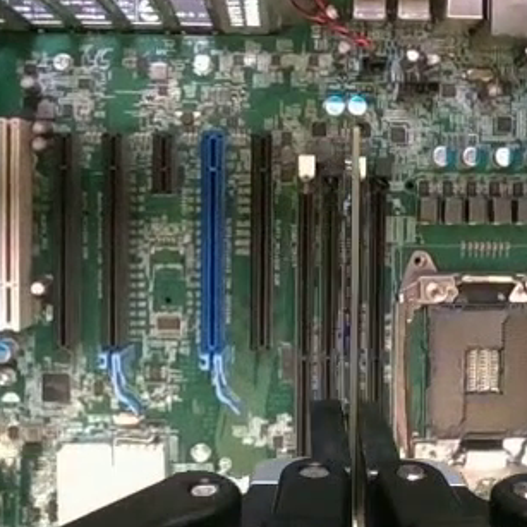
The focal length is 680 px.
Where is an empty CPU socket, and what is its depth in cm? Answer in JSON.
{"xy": [481, 364], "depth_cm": 29.0}
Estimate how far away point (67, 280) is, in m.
0.277
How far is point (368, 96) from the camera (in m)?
0.288
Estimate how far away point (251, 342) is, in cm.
27.9
